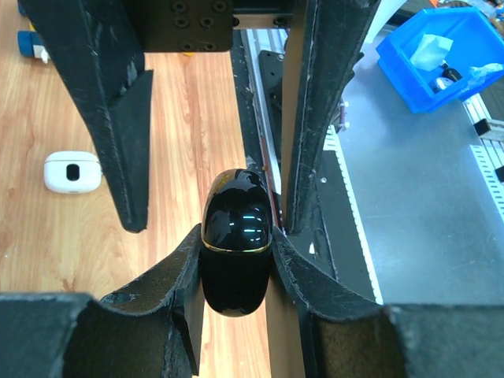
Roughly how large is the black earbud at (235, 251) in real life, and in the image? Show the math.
Physical size ≈ 4.9 cm
Endpoints: (234, 316), (237, 169)
Apparent size = √((237 - 234)² + (316 - 169)²) = 147 px
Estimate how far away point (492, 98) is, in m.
2.570
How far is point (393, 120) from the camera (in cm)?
61.6
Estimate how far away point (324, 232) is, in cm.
45.4
